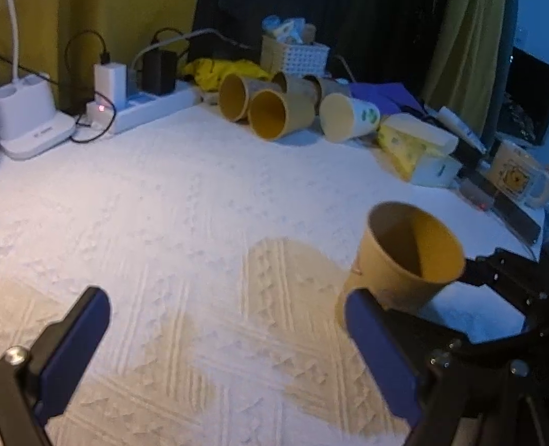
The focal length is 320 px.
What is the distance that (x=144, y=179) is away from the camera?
0.979ft

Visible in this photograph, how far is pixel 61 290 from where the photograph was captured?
0.179 m

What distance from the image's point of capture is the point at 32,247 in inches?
7.71

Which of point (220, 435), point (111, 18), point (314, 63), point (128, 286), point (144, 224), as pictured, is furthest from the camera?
point (314, 63)

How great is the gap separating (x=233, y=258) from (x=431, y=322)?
155 mm

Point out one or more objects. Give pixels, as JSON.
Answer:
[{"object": "mug", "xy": [520, 179]}]

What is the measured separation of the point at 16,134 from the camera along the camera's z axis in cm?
28.2

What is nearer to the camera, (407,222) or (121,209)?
(407,222)

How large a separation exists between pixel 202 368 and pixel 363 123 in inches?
15.32

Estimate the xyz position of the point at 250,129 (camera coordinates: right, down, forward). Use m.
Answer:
(-0.032, -0.133, 0.436)

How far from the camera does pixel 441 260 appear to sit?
0.194 m

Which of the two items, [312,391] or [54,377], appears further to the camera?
[312,391]

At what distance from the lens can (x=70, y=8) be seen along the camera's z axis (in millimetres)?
278

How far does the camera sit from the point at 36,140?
289 millimetres

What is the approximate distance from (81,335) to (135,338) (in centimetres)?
10.4

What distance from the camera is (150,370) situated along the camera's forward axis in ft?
0.526

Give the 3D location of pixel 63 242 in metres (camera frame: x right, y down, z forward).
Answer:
(-0.167, 0.018, 0.211)

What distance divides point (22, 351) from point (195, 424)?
115mm
